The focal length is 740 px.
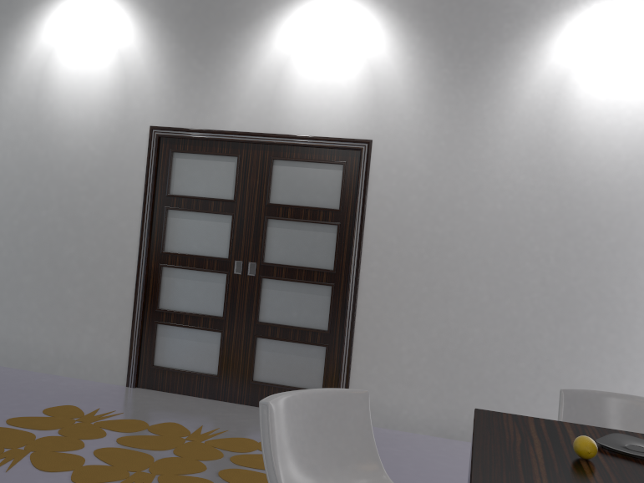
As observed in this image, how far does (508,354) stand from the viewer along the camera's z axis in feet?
17.0

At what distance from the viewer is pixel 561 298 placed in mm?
5113

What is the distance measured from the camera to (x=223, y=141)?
18.5 ft

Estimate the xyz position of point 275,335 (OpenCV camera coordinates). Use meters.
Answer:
(-0.35, 0.70, 5.57)

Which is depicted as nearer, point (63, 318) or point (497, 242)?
point (497, 242)

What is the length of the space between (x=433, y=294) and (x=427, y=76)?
155cm

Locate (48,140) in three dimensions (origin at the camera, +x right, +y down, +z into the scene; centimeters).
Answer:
(-223, -82, 594)

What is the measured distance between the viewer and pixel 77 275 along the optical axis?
5.89 m

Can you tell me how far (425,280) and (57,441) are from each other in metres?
2.65

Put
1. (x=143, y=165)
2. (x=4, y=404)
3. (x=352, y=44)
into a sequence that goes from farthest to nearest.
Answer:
(x=143, y=165) → (x=352, y=44) → (x=4, y=404)

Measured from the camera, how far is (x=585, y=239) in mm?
5078

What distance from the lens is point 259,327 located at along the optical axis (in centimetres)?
559

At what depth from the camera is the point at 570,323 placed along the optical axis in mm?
5101

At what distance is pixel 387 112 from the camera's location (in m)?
5.36

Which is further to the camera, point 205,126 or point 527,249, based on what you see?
point 205,126

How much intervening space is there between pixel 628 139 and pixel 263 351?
9.73ft

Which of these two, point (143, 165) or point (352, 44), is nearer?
point (352, 44)

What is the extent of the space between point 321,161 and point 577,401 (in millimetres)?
2757

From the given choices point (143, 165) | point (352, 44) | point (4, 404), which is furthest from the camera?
point (143, 165)

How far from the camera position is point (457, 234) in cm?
526

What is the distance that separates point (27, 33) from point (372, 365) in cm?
387

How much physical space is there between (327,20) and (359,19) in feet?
0.80

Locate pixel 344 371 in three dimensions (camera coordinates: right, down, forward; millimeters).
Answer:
(162, 945, 5424)
